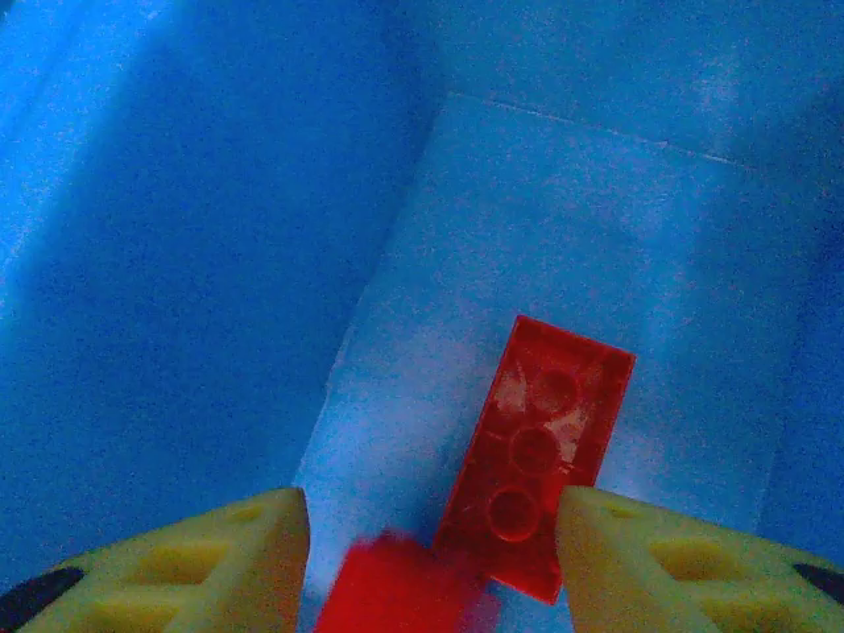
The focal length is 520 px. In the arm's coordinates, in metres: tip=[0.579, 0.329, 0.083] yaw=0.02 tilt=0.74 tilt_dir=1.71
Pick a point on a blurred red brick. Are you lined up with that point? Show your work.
Blurred red brick: at (396, 591)
Spot straight below the gripper: (446, 500)
Offset right in the picture ≈ -0.010 m
Offset up in the picture ≈ -0.019 m
Picture right, in the arm's axes = (cos(yaw), sin(yaw)) = (cos(0.02), sin(0.02)) = (1.000, 0.020)
Picture up, in the arm's axes = (-sin(yaw), cos(yaw)) = (-0.020, 1.000)
Move = offset right × picture right + offset up × picture up = -0.010 × (1.000, 0.020) + (-0.019) × (-0.020, 1.000) = (-0.010, -0.019) m
Goal = tip + move = (0.579, 0.329) + (-0.010, -0.019) = (0.569, 0.310) m
Length of the move = √((-0.010)² + (-0.019)²) = 0.021 m
Lined up (within 0.02 m)? 0.021 ≥ 0.02, so no
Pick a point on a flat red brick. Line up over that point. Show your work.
Flat red brick: at (534, 455)
Spot straight below the gripper: (446, 500)
Offset right in the picture ≈ 0.021 m
Offset up in the picture ≈ 0.011 m
Picture right, in the arm's axes = (cos(yaw), sin(yaw)) = (cos(0.02), sin(0.02)) = (1.000, 0.020)
Picture up, in the arm's axes = (-sin(yaw), cos(yaw)) = (-0.020, 1.000)
Move = offset right × picture right + offset up × picture up = 0.021 × (1.000, 0.020) + 0.011 × (-0.020, 1.000) = (0.021, 0.011) m
Goal = tip + move = (0.579, 0.329) + (0.021, 0.011) = (0.600, 0.340) m
Length of the move = √(0.021² + 0.011²) = 0.024 m
Lined up already (within 0.02 m)? 0.024 ≥ 0.02, so no
